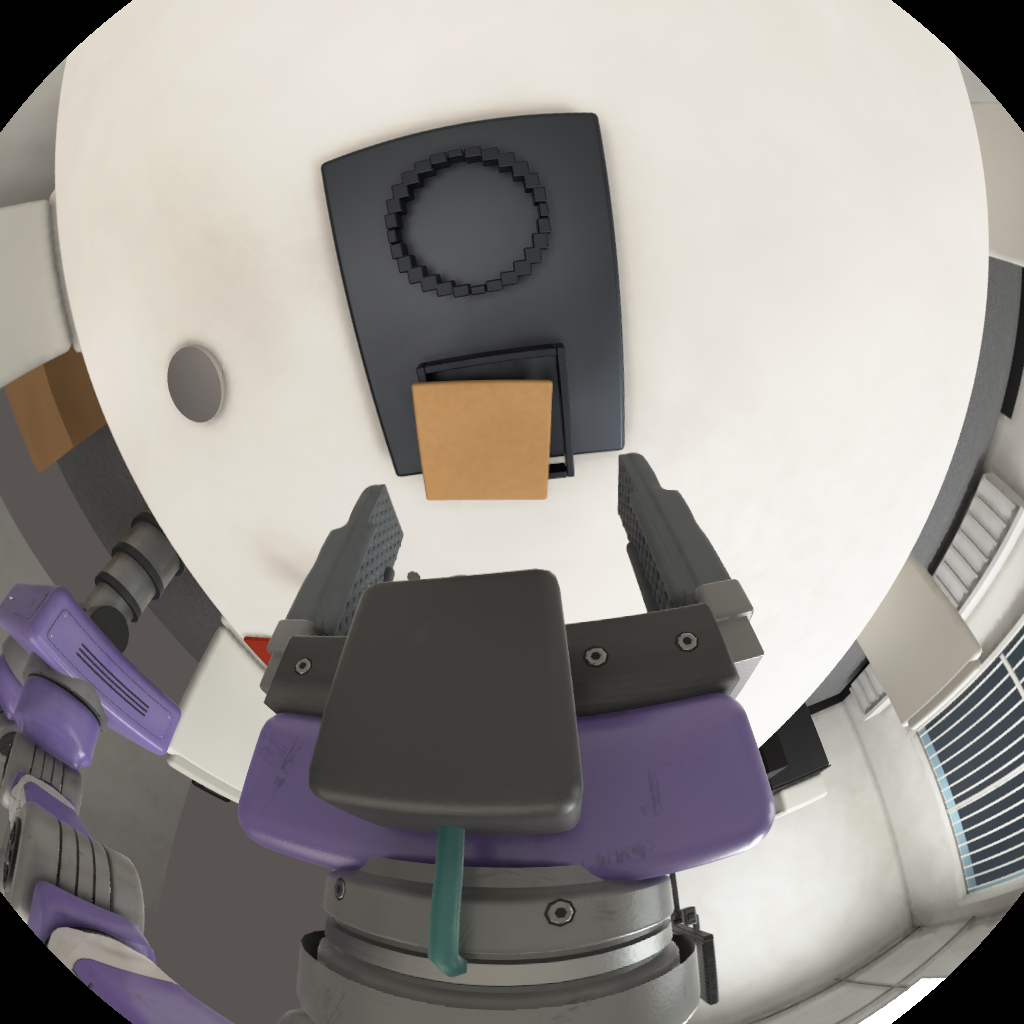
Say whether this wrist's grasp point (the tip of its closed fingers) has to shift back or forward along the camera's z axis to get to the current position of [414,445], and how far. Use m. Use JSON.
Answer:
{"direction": "forward", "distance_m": 0.088}

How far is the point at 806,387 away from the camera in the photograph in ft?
0.76

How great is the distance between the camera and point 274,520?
30.7 centimetres

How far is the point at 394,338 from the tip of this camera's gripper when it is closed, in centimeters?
12.5

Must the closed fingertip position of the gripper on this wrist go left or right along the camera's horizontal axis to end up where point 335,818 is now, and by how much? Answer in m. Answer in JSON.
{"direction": "left", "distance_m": 0.025}

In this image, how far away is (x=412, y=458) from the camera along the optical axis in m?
0.25

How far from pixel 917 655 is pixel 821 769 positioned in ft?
6.74

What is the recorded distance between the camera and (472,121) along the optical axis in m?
0.13

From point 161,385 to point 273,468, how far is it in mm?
141

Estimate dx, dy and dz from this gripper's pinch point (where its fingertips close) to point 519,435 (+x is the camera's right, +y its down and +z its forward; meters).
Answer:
(0.008, -0.039, 0.065)

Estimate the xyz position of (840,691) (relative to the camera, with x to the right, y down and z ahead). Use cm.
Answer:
(318.8, 174.2, 246.6)

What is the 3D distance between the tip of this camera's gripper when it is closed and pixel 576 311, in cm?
12.1

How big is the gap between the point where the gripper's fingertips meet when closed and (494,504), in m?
0.14

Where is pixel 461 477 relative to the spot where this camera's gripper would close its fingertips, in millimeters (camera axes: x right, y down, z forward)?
(-28, -15, 82)

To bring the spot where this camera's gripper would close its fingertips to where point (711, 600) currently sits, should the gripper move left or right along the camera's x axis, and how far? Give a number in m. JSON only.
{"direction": "right", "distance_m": 0.050}

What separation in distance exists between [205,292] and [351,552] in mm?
256

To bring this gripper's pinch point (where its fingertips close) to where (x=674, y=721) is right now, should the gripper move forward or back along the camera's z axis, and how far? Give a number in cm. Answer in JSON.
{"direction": "back", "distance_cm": 10.6}

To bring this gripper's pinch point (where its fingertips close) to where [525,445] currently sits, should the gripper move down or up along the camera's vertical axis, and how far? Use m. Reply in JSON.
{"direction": "up", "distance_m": 0.033}

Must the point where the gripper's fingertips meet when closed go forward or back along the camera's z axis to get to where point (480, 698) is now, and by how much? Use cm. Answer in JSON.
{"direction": "back", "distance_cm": 11.8}

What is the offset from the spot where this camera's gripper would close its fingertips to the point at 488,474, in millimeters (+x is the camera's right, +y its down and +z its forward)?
(-11, -17, 81)
